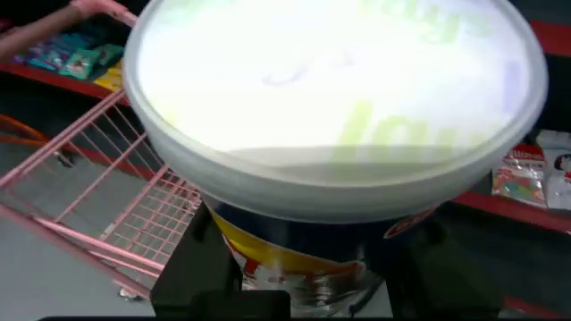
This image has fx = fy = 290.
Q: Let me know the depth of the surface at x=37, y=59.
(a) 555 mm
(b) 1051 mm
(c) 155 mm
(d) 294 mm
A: b
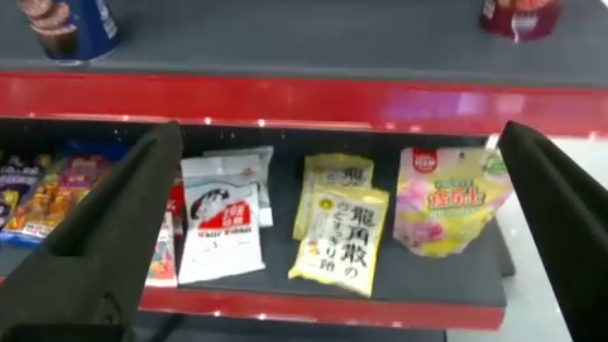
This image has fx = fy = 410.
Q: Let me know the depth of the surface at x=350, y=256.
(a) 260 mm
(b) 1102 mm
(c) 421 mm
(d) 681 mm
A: d
